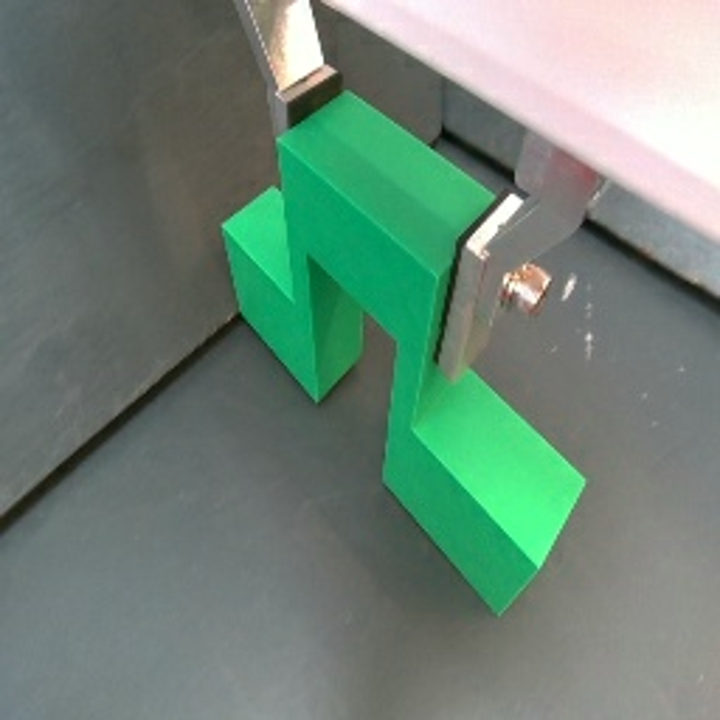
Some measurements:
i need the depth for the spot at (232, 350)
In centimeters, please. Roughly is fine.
23 centimeters
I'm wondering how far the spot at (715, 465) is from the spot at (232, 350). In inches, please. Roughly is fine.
9 inches
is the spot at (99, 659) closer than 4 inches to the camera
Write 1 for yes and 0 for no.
0
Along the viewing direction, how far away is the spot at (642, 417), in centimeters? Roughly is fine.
20 centimeters
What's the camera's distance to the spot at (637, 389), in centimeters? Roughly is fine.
21 centimeters
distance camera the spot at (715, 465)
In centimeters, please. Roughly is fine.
19 centimeters
